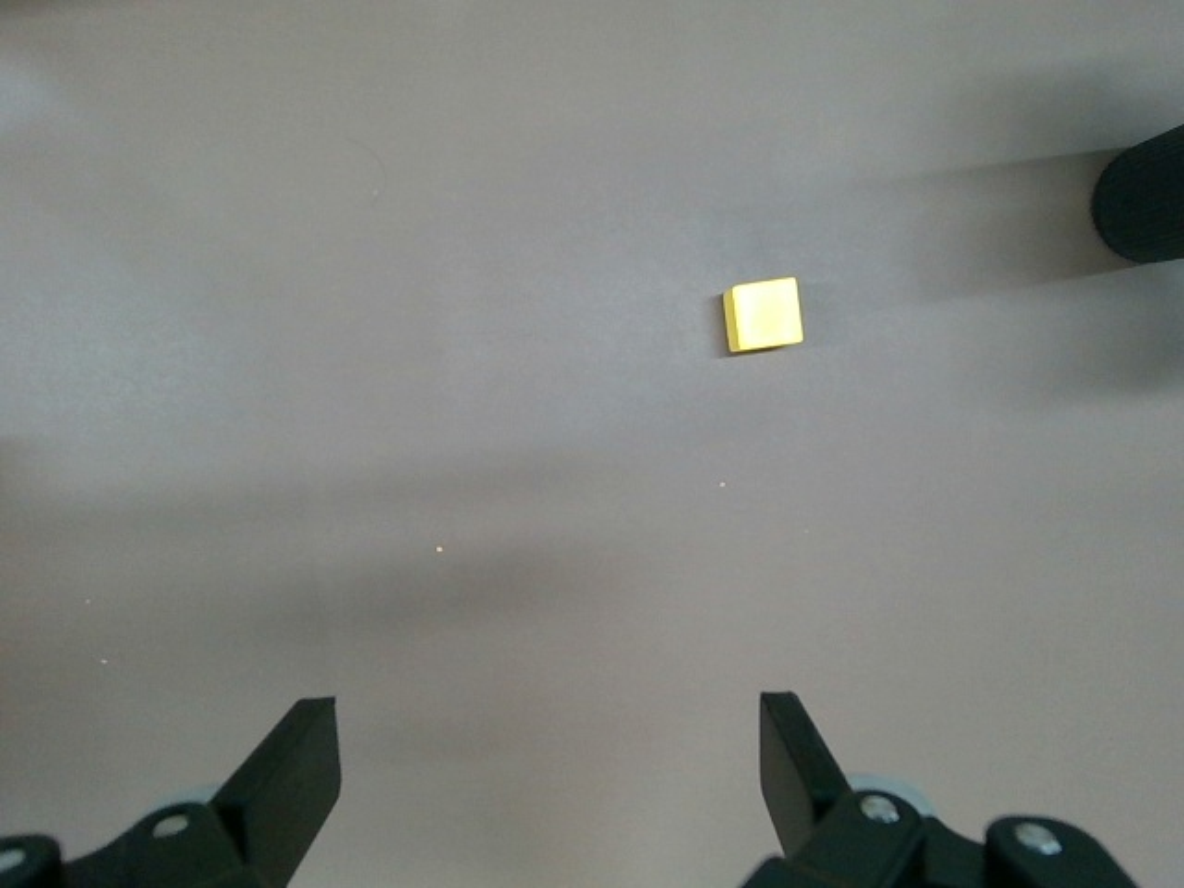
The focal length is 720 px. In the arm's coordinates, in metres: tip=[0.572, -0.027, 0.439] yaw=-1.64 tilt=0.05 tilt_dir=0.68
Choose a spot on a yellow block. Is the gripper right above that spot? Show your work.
Yellow block: pixel (763, 313)
Spot straight below the gripper: (595, 474)
Offset right in the image ≈ 0.131 m
Offset up in the image ≈ 0.126 m
Image right, in the arm's axes = (cos(yaw), sin(yaw)) = (cos(-1.64), sin(-1.64)) = (-0.069, -0.998)
Image up, in the arm's axes = (-sin(yaw), cos(yaw)) = (0.998, -0.069)
Move = offset right × image right + offset up × image up = 0.131 × (-0.069, -0.998) + 0.126 × (0.998, -0.069) = (0.117, -0.139) m
Target = tip + move = (0.572, -0.027) + (0.117, -0.139) = (0.689, -0.166) m
Length of the move = √(0.117² + (-0.139)²) = 0.182 m
Lined up (within 0.02 m)? 0.182 ≥ 0.02, so no
